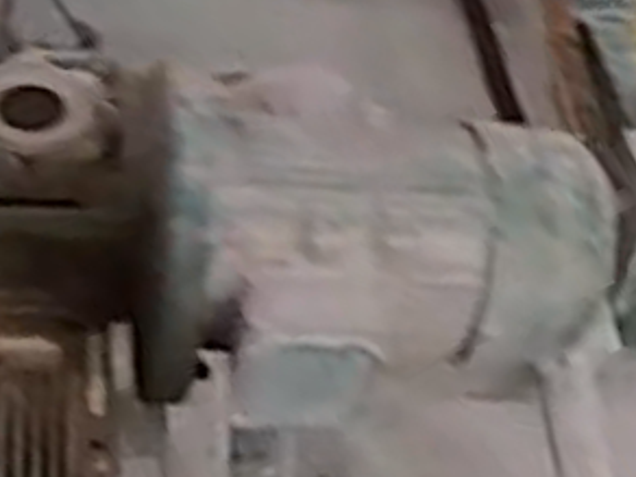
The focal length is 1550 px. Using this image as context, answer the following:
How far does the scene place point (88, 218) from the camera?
0.785 m

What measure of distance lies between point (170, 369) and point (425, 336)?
13.9 cm

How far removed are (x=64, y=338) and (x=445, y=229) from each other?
0.783 ft

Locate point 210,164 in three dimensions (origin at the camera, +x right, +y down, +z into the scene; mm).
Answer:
(-54, -37, 774)

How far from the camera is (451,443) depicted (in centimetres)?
163.4

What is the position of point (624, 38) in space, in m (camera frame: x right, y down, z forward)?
(0.408, -0.267, 2.043)

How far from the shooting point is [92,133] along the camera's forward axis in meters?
0.821

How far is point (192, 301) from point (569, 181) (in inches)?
8.63

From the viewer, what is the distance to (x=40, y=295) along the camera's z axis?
2.677ft

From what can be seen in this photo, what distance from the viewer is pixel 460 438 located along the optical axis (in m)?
1.631

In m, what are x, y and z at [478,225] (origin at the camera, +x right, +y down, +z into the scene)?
(0.086, -0.007, 0.826)

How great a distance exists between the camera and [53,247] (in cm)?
79.2

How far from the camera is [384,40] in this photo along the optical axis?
2071 mm

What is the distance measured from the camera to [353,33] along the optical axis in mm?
2066

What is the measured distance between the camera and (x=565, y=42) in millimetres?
1539

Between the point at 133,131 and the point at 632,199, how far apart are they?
834mm
